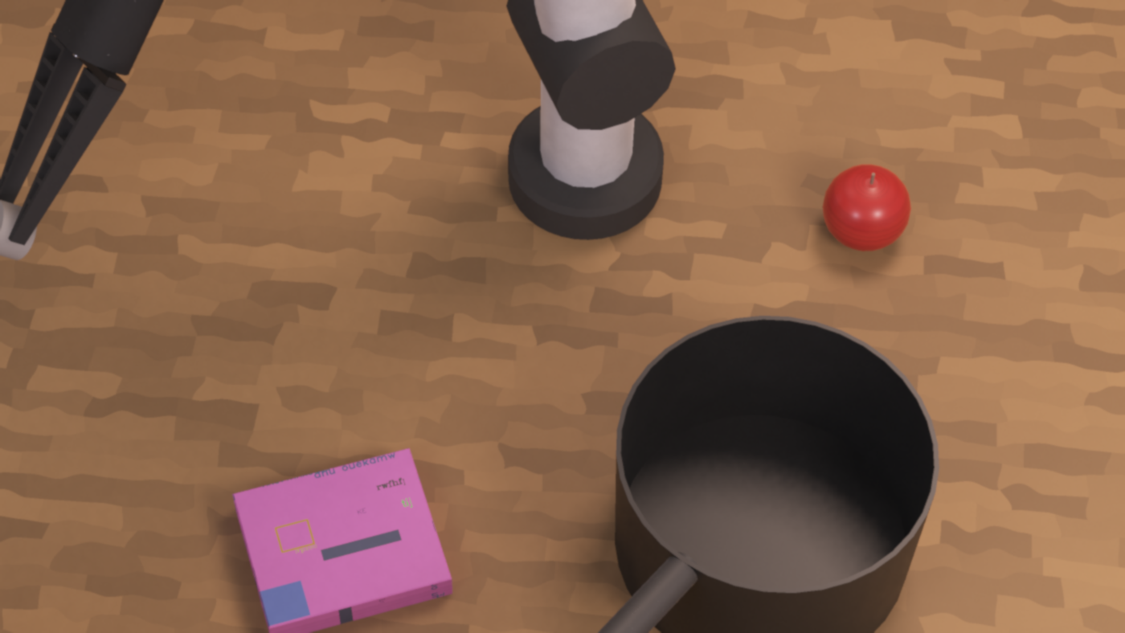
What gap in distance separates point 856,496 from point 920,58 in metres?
0.394

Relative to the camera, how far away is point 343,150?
172.8 centimetres

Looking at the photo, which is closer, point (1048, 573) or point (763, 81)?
point (1048, 573)

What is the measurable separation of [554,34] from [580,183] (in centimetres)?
15.5

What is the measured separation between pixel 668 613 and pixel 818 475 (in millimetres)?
162

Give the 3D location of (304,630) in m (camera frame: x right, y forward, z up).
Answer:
(-0.164, 1.501, -0.200)

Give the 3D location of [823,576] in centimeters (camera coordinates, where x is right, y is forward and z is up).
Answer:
(17.0, 153.0, -16.9)

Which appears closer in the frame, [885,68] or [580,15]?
[580,15]

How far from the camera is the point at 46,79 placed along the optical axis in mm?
1519

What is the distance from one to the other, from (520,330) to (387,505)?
177 mm

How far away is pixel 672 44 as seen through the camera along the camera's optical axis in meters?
1.791

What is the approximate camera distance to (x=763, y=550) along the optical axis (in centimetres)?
154.0

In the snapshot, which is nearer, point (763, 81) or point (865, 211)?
point (865, 211)

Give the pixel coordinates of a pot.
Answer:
(769, 483)

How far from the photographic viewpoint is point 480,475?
61.96 inches

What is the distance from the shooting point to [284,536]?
152.1 centimetres

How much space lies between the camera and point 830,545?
1.543 m

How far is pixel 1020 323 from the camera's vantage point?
1.650 m
